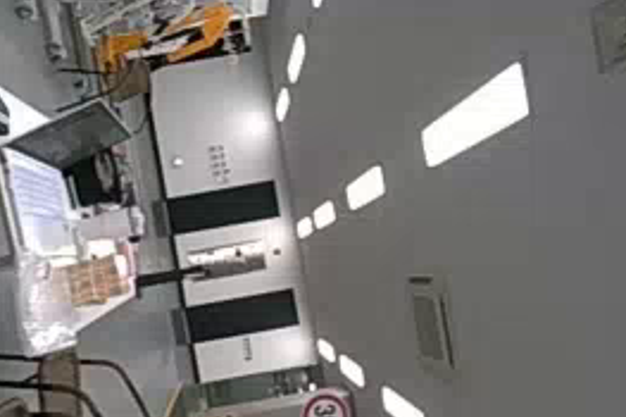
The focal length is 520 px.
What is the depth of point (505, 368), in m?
3.196
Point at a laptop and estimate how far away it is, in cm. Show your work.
Position in the image: (72, 132)
Edge pixels: (31, 156), (117, 115)
Span in the image = √((117 - 31)² + (156 - 115)²) = 95 px
True span ≈ 22.7 cm
Depth = focal length · true span / span in the image = 520 · 22.7 / 95 = 124.3 cm
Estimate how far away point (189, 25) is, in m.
5.915
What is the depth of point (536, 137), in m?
2.496
